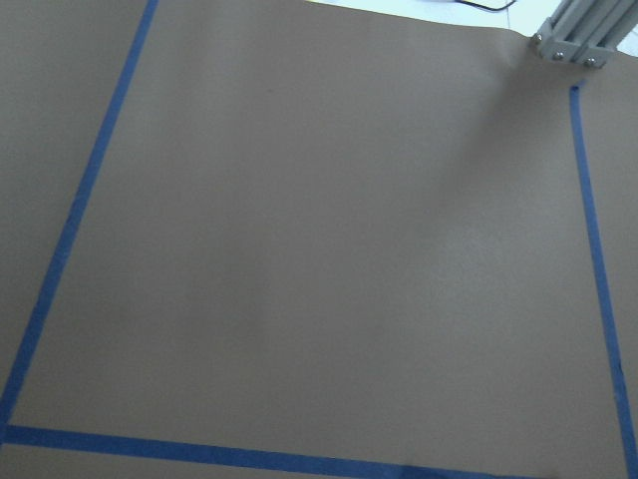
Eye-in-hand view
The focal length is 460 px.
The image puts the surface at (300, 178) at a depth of 0.36m.
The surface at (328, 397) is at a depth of 0.30m.
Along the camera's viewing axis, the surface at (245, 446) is 0.28m out.
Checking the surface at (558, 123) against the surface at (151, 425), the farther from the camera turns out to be the surface at (558, 123).
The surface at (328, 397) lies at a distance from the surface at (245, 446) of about 0.06m.
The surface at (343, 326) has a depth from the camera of 0.32m.
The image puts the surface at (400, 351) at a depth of 0.32m.
